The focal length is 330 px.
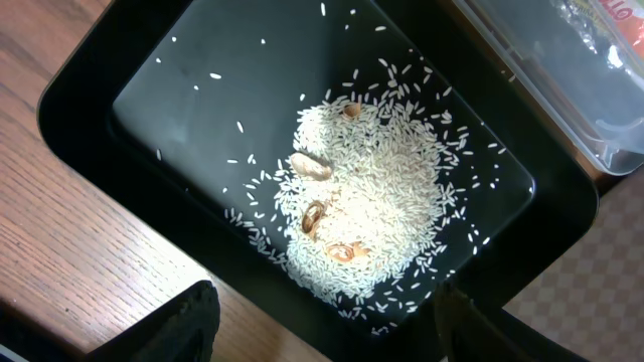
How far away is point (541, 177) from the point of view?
0.22m

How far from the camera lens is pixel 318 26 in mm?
192

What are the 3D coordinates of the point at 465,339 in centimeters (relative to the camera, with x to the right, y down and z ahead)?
(2.9, 3.3, 6.7)

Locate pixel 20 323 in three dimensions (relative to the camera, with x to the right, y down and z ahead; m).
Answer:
(-0.217, 0.101, 0.231)

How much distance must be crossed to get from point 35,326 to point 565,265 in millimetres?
391

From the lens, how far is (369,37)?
195 millimetres

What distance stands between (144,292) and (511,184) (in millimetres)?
269

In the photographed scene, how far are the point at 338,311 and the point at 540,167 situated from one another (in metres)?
0.17

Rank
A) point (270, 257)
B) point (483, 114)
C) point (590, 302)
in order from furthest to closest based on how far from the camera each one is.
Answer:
point (590, 302) → point (270, 257) → point (483, 114)

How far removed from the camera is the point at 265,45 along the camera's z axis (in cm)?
19.3

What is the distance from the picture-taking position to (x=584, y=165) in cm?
22.4

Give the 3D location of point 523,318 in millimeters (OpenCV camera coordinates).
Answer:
(155, 107, 252)

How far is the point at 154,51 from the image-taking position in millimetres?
190

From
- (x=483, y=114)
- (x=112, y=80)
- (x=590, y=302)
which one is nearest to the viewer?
(x=112, y=80)

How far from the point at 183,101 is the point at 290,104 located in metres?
0.07

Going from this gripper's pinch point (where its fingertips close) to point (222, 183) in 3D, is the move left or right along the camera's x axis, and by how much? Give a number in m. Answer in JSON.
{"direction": "left", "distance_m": 0.065}

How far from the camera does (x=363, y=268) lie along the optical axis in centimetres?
23.1

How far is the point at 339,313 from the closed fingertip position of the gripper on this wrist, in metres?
0.16

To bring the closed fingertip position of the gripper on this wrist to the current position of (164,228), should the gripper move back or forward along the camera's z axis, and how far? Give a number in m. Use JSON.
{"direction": "forward", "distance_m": 0.085}

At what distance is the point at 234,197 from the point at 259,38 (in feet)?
0.33

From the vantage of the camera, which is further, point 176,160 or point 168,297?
point 168,297

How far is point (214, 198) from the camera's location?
21.4 centimetres

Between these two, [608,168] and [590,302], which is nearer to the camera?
[608,168]

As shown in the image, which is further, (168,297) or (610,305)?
(610,305)

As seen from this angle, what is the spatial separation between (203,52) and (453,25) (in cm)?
14.0

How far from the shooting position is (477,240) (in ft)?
0.77

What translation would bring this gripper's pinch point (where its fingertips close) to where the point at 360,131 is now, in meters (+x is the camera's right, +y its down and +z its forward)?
(0.024, -0.066, 0.113)
